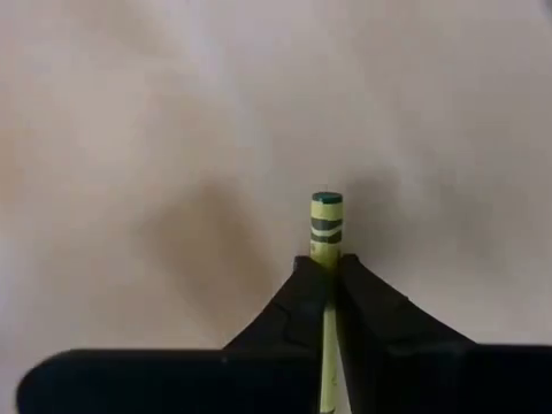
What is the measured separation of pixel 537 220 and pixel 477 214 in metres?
0.02

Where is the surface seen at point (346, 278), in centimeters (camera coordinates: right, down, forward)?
(1.6, 1.7, 8.6)

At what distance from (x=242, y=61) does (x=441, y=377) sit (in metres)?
0.09

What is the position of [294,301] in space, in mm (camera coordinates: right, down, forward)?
(4, 19, 74)

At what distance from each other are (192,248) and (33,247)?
5.0cm

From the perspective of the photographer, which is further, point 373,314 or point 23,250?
point 23,250

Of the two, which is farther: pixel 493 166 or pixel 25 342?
pixel 25 342

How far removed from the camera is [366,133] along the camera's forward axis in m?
0.10

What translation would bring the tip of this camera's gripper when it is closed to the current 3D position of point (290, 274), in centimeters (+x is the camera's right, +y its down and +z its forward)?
(-1.1, 0.1, 0.5)

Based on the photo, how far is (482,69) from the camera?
99mm

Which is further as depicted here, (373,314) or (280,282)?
(280,282)

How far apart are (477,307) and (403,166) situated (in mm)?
50

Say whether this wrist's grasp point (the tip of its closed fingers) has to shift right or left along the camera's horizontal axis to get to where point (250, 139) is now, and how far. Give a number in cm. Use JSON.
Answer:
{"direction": "left", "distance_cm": 2.3}

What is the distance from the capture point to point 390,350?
0.06 m

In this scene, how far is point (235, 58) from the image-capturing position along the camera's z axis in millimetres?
104

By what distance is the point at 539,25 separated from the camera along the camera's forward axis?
0.316 feet

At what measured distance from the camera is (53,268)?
0.391 ft

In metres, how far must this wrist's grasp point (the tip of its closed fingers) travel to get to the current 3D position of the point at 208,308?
0.04

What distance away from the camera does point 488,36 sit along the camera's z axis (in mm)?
98

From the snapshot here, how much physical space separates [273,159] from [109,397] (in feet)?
0.26

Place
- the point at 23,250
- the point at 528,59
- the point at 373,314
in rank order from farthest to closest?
the point at 23,250 → the point at 528,59 → the point at 373,314

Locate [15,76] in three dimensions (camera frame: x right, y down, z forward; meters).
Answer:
(-0.074, -0.037, 0.109)

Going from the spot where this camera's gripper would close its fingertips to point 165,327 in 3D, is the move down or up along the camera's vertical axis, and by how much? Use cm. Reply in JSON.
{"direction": "down", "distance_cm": 1.9}

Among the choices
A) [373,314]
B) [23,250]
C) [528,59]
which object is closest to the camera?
[373,314]

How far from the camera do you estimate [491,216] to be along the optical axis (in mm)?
106

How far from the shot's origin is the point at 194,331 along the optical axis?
0.393 ft
